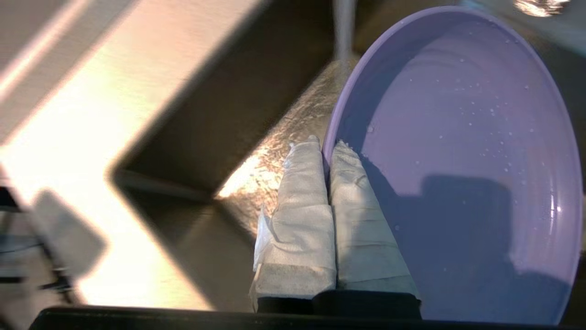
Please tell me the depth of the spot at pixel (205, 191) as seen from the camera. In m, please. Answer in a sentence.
Along the camera's viewing axis, the spot at pixel (205, 191) is 0.501 metres out.
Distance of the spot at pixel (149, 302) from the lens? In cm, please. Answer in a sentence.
The range from the camera to the spot at pixel (149, 302) is 29.6 centimetres.
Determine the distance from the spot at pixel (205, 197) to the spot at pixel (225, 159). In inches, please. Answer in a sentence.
Between the spot at pixel (205, 197) and the spot at pixel (225, 159), the distance is 2.9 inches.
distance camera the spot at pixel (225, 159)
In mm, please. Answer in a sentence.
In camera coordinates, the spot at pixel (225, 159) has a depth of 492 millimetres.
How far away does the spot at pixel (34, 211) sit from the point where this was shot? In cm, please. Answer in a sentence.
The spot at pixel (34, 211) is at a depth of 34.1 centimetres.
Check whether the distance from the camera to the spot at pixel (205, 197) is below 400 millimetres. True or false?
false
